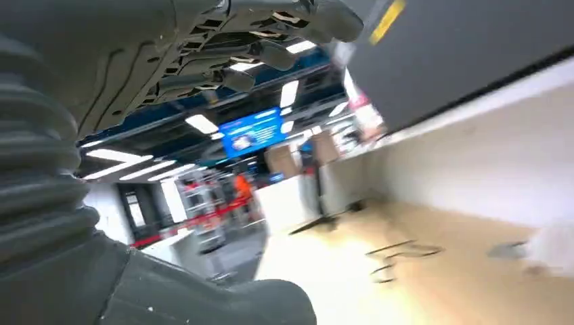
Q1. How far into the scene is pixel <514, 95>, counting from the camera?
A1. Roughly 28.3 centimetres.

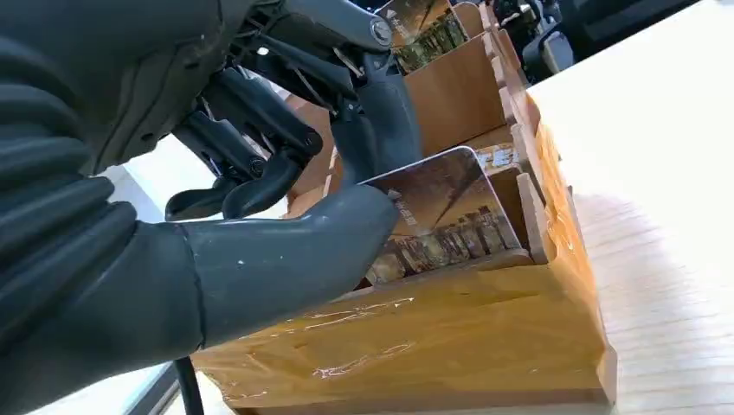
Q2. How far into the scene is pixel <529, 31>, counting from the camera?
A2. Roughly 231.7 centimetres.

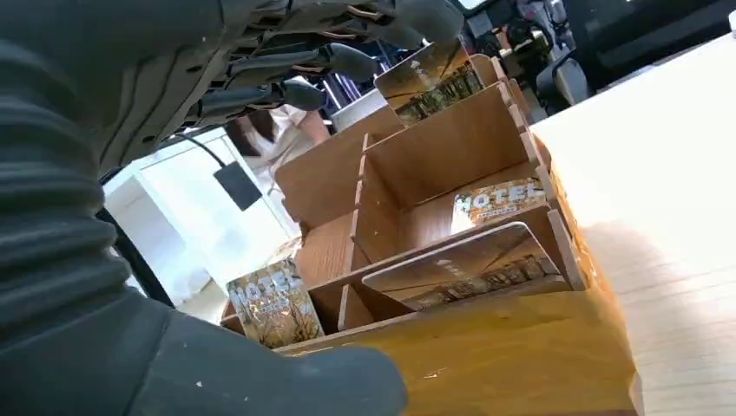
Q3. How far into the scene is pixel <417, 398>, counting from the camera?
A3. Roughly 16.9 centimetres.

